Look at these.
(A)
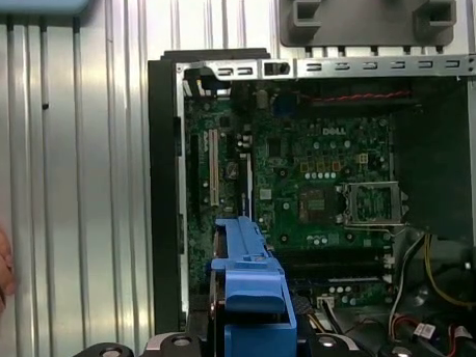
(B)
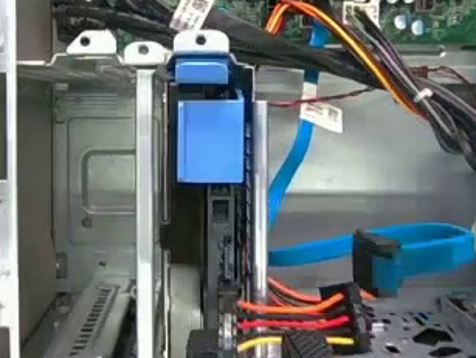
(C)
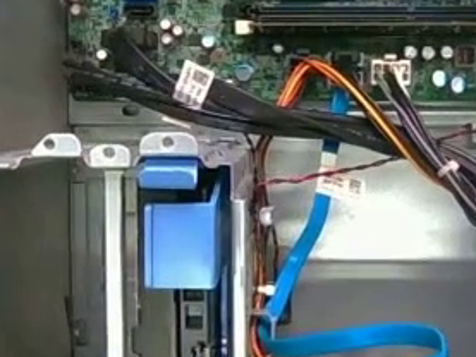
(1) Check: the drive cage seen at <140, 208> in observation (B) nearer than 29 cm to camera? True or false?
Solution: true
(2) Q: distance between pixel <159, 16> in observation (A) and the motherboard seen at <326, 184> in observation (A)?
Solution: 28.1 cm
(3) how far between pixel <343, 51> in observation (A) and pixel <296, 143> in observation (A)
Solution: 13.0 cm
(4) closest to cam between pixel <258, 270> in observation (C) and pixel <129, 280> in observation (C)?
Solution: pixel <129, 280> in observation (C)
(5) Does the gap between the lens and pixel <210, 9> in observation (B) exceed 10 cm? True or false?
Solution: true
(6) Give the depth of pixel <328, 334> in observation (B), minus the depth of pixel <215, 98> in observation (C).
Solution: -6.5 cm
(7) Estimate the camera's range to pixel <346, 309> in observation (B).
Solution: 22.0 cm
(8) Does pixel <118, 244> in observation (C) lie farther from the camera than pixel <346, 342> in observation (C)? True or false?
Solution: false
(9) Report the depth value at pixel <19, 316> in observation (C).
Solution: 29.4 cm
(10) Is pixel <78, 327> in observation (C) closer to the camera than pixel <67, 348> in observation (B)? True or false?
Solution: false
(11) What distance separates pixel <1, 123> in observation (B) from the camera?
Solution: 18.0 cm
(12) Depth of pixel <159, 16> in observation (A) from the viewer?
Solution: 48.4 cm
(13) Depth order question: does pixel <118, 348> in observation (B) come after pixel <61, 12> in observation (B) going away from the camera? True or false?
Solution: false
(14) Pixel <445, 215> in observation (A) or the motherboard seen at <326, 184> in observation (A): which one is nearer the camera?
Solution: pixel <445, 215> in observation (A)
